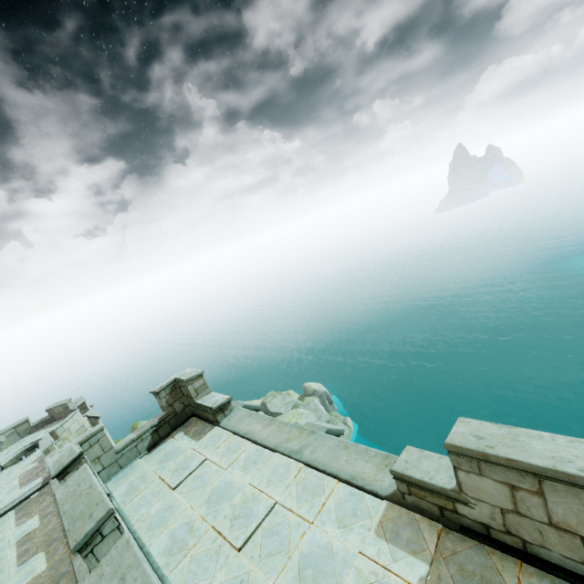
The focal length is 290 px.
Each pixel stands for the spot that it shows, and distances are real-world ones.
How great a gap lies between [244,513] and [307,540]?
1.39 m

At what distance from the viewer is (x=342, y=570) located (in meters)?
3.91

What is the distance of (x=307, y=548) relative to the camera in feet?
14.2

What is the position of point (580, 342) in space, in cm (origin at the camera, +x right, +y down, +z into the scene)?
(4544, 797, 4594)

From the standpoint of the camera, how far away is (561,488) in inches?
111

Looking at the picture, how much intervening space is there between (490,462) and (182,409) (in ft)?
27.5

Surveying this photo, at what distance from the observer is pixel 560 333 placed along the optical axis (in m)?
49.3

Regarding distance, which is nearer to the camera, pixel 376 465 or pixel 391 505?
pixel 391 505

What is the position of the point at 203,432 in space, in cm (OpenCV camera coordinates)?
(-249, 398, 824)

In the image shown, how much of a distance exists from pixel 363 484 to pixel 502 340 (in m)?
61.9

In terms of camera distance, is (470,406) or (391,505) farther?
(470,406)

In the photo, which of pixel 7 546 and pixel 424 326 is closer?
pixel 7 546

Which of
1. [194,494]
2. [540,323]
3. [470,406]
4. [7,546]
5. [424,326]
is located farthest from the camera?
[424,326]

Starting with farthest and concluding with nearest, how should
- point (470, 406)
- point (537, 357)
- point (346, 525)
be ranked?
point (537, 357)
point (470, 406)
point (346, 525)

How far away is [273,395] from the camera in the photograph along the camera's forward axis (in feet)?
113

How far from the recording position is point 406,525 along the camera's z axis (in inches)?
162

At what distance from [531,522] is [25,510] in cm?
2409

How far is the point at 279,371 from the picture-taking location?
73188mm

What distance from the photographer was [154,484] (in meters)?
6.93

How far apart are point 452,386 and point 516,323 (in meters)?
20.5

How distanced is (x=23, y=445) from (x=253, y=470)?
1186 inches

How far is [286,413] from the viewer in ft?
100

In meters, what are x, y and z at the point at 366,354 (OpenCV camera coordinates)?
(15.87, 13.34, 62.31)
